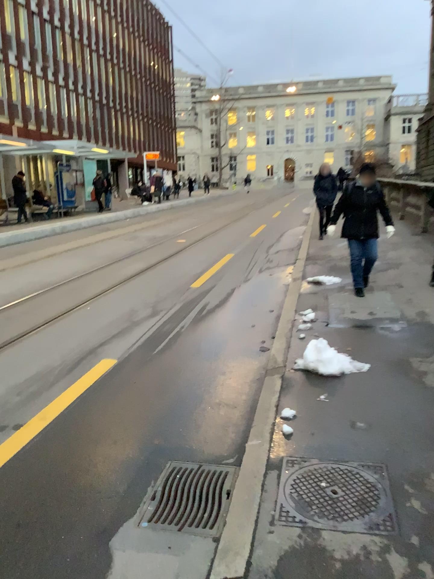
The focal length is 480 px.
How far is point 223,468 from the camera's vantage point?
103 inches

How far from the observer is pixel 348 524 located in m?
2.00

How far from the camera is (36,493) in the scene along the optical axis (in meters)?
2.45

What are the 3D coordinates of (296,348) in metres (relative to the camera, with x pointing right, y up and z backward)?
(0.68, -0.55, -4.07)

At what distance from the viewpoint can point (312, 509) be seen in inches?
83.3

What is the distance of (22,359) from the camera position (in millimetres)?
4328

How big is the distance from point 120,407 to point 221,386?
0.76 metres

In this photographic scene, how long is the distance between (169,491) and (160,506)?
0.44ft

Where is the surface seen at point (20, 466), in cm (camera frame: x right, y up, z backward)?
(-110, -102, -269)

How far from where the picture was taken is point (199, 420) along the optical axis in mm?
3115

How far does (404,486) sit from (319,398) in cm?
96

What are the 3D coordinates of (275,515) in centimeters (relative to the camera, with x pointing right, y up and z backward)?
(26, -101, -210)

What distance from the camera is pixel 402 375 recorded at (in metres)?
3.40

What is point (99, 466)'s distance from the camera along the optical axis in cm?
267

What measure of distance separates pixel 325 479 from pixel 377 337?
2.19 metres

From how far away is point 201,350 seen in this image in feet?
14.5

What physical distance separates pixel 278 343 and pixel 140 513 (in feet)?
7.70
